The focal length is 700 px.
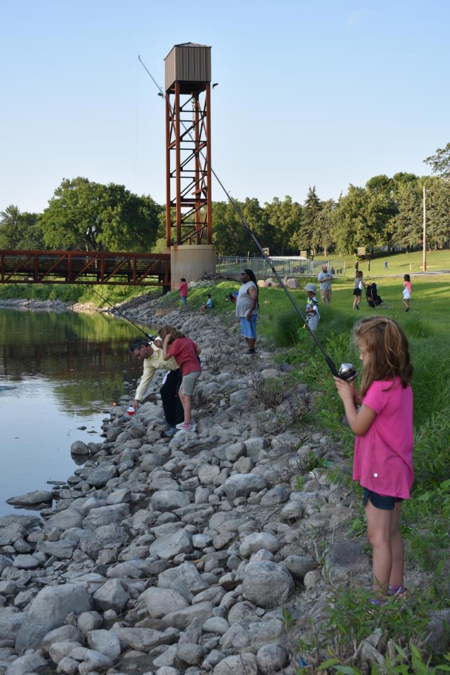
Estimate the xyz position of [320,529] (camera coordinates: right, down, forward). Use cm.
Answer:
(77, 154, 564)

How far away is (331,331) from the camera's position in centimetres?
1168

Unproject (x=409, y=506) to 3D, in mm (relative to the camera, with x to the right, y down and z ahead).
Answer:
(1347, 1234, 5121)

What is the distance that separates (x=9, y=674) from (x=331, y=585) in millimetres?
2149

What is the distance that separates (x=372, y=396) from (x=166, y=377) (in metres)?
6.48

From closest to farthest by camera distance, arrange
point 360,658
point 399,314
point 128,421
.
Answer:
point 360,658 → point 128,421 → point 399,314

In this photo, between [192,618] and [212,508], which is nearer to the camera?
[192,618]

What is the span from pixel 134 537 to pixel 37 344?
21773mm

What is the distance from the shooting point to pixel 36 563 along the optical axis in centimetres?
662

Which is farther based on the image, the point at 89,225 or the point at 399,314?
the point at 89,225

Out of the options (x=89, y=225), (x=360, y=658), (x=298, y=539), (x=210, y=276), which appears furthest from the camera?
(x=89, y=225)

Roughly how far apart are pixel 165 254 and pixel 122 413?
3080 cm

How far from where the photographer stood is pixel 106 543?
6.81 metres

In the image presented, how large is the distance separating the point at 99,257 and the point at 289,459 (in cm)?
3607

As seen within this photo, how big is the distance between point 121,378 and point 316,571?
47.0 ft

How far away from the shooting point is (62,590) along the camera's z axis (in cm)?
532

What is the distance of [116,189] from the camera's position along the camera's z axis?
6956 centimetres

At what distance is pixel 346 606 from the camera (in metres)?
3.79

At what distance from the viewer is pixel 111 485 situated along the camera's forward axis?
8.90m

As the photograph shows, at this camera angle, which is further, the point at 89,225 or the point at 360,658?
the point at 89,225

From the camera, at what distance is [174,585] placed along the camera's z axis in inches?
213

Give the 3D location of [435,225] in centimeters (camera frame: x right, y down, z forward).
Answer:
(2184, -1165, 7281)

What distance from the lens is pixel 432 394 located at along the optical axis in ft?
23.3
